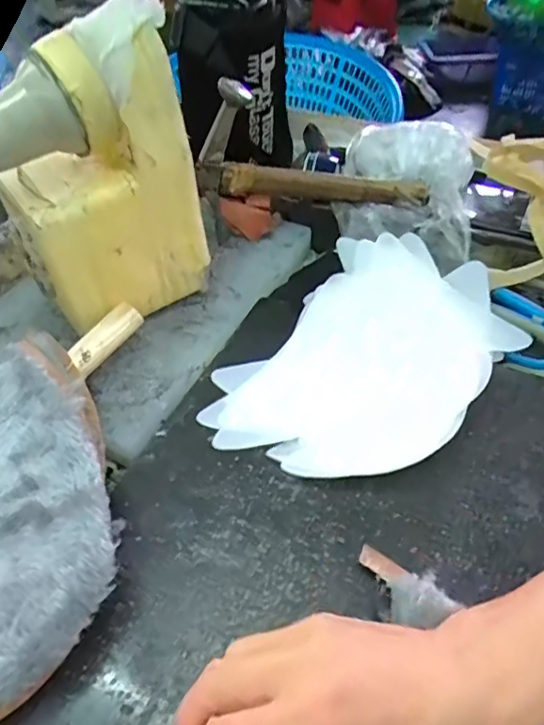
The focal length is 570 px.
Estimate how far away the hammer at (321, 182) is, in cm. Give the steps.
Edge pixels: (208, 135), (426, 195)
True span across the view ≈ 20.2 cm
Apparent span = sqrt((426 - 208)^2 + (195 - 135)^2) = 226 px
Depth = focal length * true span / apparent span = 570 * 20.2 / 226 = 50.9 cm
